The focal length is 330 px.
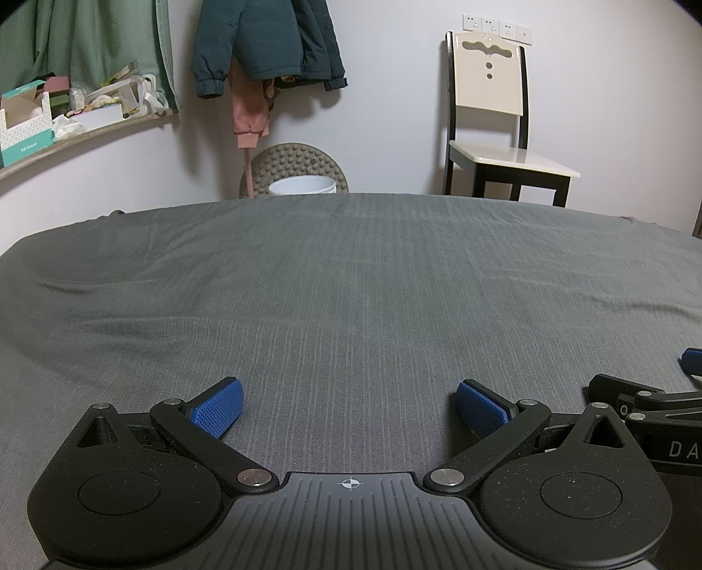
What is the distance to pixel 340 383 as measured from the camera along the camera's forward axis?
155 mm

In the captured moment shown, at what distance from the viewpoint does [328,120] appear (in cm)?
125.1

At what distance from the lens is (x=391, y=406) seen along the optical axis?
0.143 metres

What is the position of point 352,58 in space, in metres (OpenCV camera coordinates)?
(0.033, -1.005, 1.079)

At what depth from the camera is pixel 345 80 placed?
42.95 inches

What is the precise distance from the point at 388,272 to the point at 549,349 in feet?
0.402

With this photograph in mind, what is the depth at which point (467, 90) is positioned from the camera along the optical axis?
1057mm

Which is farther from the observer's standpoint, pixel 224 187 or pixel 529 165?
pixel 224 187

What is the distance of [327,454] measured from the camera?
121 millimetres

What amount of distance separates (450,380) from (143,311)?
21.4cm

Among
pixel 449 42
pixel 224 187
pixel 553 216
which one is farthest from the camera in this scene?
pixel 224 187

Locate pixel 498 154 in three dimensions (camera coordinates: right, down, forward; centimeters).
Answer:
(50.7, -47.8, 90.2)

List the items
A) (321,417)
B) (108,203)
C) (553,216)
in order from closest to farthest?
(321,417) < (553,216) < (108,203)

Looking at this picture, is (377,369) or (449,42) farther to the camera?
(449,42)

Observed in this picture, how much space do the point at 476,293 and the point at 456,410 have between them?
0.107m

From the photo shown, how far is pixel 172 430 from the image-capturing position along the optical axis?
3.02 inches

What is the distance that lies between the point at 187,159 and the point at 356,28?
0.879 metres

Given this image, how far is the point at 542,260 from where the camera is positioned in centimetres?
25.1

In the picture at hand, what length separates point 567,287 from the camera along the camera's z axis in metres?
0.216

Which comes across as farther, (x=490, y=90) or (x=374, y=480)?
(x=490, y=90)

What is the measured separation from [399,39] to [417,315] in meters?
1.370

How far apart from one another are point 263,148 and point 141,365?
1.396 m

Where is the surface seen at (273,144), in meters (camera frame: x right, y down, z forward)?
(-0.325, -0.697, 1.320)
